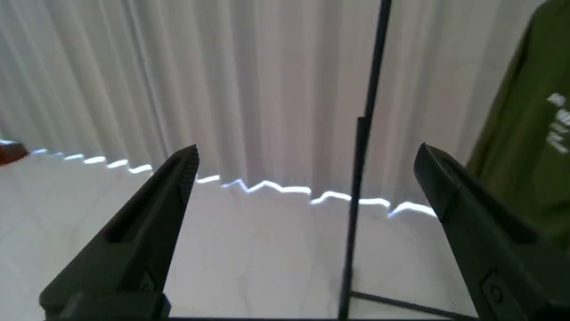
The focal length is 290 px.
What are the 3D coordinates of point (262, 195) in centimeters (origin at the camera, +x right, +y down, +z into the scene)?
(-11.8, 18.8, 163.3)

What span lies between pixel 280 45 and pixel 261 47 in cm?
9.5

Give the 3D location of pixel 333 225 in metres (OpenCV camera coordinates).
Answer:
(0.250, 0.312, 1.439)

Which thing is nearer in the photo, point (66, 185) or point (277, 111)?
point (277, 111)

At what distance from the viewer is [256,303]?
1097mm

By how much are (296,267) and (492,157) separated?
0.831 m

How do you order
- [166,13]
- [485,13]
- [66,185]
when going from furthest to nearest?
[66,185] → [166,13] → [485,13]

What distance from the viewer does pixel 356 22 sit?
1193 mm

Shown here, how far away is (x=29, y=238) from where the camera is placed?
4.713ft

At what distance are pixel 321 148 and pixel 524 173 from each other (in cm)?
94.8

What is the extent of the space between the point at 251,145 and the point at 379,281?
925 mm

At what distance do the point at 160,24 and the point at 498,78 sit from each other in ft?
4.804

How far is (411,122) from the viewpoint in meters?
1.330

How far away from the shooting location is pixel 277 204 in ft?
5.163

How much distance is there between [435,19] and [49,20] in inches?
76.26

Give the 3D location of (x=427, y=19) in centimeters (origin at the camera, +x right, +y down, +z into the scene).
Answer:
(56.4, -55.9, 111.5)

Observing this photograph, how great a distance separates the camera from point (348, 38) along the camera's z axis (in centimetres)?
123.2

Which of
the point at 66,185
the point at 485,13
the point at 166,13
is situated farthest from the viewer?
the point at 66,185

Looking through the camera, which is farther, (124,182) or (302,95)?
(124,182)

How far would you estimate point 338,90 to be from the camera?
135.9cm

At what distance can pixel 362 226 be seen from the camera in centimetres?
143.6

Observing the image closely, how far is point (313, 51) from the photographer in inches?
50.30
